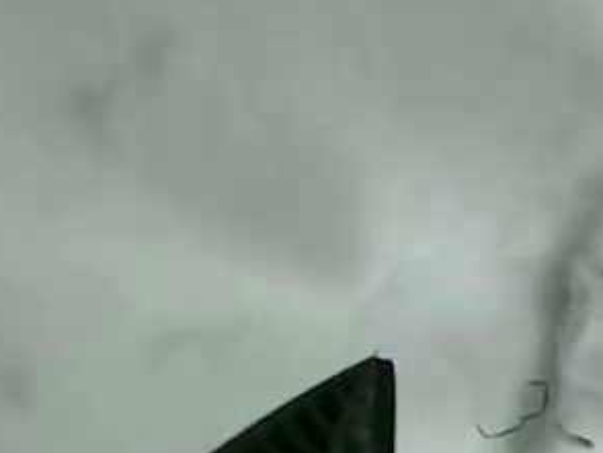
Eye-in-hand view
**Question:** I'd like the distance from the camera to point 513,48. No need to be exact.
**Answer:** 12cm

**Question:** Tell me the distance from the camera to the table at 85,31. No need to be exact.
**Answer:** 13cm

**Question:** Say the depth of point 245,232. No need to be exact.
**Answer:** 14cm

**Question:** Camera distance of point 431,144? No need to be exact.
**Answer:** 13cm

**Question:** Less than 6cm from the camera: is that where point 290,140 is? (yes/no)
**Answer:** No

